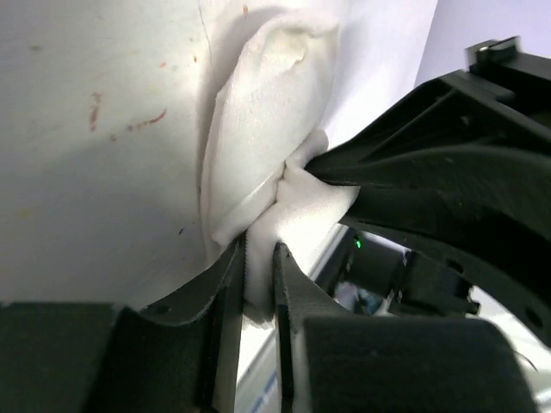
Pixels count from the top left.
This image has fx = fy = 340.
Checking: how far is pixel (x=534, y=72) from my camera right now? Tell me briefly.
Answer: Pixel (x=534, y=72) lies at roughly 11.6cm from the camera.
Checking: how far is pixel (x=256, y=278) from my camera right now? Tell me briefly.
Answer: Pixel (x=256, y=278) lies at roughly 12.9cm from the camera.
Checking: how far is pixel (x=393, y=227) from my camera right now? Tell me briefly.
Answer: Pixel (x=393, y=227) lies at roughly 15.2cm from the camera.
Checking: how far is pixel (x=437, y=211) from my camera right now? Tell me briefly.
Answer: Pixel (x=437, y=211) lies at roughly 14.7cm from the camera.
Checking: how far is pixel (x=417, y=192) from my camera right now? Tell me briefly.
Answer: Pixel (x=417, y=192) lies at roughly 16.1cm from the camera.
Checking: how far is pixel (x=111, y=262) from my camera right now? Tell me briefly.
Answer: Pixel (x=111, y=262) lies at roughly 9.7cm from the camera.
